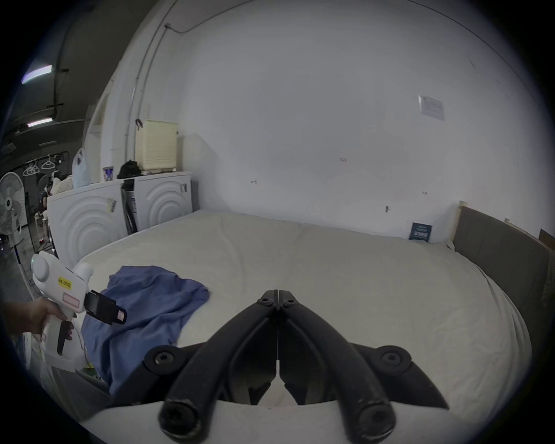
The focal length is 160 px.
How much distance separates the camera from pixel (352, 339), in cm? 28.7 cm or so.
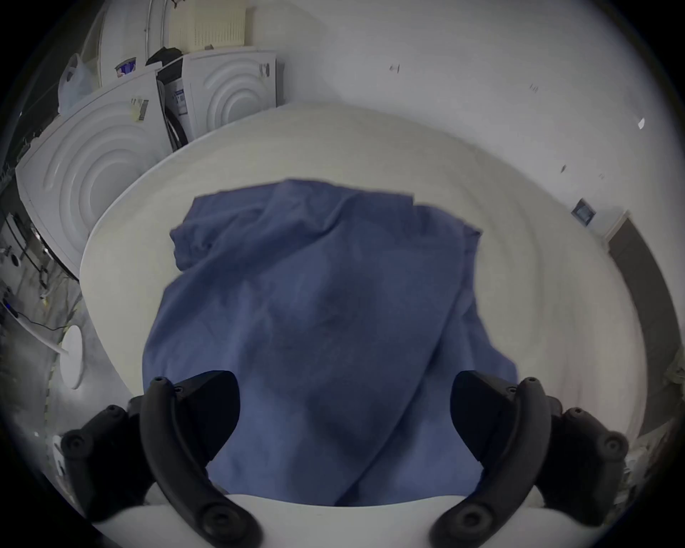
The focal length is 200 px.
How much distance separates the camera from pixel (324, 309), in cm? 17.3 cm or so.
